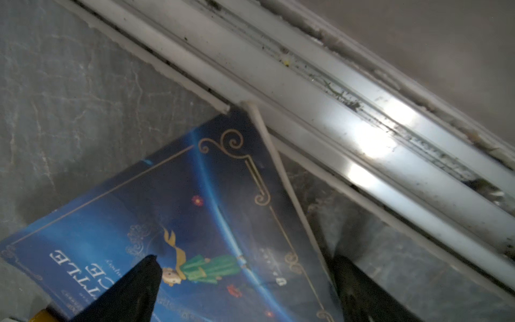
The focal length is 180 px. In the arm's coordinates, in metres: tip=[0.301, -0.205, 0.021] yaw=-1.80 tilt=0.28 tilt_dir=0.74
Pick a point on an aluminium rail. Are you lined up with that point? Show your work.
Aluminium rail: pixel (334, 111)
Going straight down, the gripper lands at: (245, 263)
Offset right in the picture ≈ 0.039 m
Offset up in the picture ≈ 0.072 m
Picture right, in the arm's axes = (cos(yaw), sin(yaw)) = (cos(-1.80), sin(-1.80)) = (-0.227, -0.974)
Picture up, in the arm's axes = (-sin(yaw), cos(yaw)) = (0.974, -0.227)
Move = offset right × picture right + offset up × picture up = 0.039 × (-0.227, -0.974) + 0.072 × (0.974, -0.227) = (0.061, -0.054) m
Target = tip + move = (0.301, -0.205) + (0.061, -0.054) = (0.362, -0.259) m
Length of the move = √(0.061² + (-0.054)²) = 0.081 m
Lined up (within 0.02 m)? 0.081 ≥ 0.02, so no
